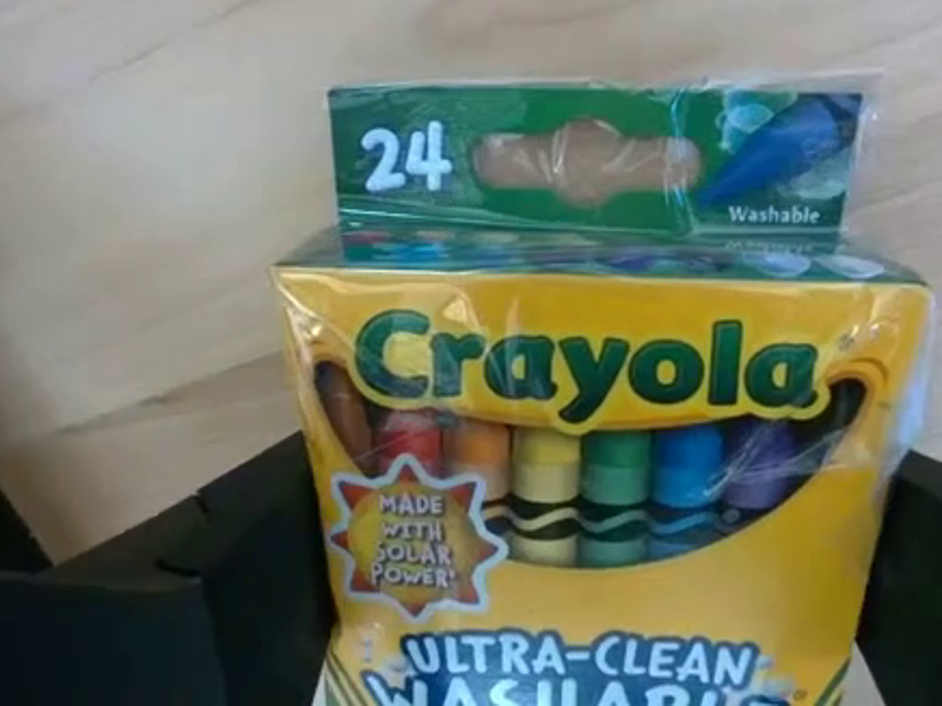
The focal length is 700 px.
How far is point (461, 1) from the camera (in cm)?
8.5
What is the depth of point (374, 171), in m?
0.091
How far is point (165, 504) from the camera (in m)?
0.115
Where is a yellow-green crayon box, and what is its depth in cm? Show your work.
Pixel: (612, 383)
Edges: (299, 396), (923, 396)
Span in the image = 923 − 299 = 624 px
Real span ≈ 7.0 cm
Depth = focal length × real span ÷ span in the image = 700 × 7.0 ÷ 624 = 7.9 cm
